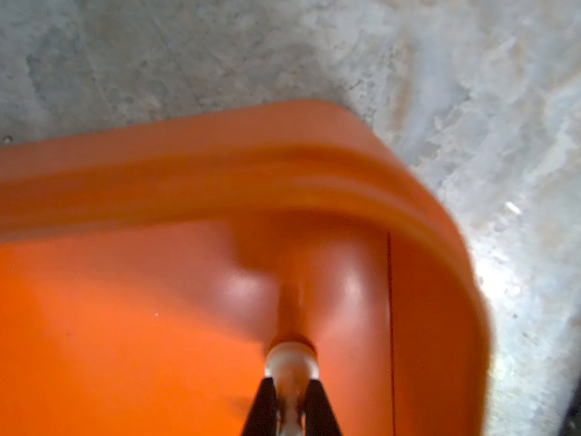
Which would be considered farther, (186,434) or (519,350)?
(186,434)

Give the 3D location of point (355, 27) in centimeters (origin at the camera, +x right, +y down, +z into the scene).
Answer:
(1.5, -4.2, 7.4)

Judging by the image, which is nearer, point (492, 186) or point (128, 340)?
point (492, 186)

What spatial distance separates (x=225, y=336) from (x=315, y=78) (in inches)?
3.16

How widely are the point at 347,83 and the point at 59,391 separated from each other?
147mm

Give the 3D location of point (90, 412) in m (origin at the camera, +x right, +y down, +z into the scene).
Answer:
(-0.080, 0.072, 0.128)

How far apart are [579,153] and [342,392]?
0.322 ft

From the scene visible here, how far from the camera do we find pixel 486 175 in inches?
3.38

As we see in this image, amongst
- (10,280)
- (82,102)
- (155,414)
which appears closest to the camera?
(82,102)

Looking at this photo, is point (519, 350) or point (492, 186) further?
point (519, 350)

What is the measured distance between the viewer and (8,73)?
0.082m

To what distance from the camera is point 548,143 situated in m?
0.082

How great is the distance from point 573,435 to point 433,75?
128mm

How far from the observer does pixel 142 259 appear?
0.321ft

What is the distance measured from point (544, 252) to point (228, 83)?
0.100m

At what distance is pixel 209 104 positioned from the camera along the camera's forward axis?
0.083 m

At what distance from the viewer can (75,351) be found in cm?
11.5

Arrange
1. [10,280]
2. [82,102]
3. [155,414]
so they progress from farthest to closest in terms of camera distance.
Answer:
1. [155,414]
2. [10,280]
3. [82,102]

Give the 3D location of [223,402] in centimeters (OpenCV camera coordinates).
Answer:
(-2.5, 6.5, 12.1)

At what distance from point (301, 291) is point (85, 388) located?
3.70 inches

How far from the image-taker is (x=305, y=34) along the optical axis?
7.5 cm

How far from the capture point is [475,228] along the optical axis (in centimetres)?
9.2

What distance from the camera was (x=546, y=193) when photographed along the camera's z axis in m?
0.087
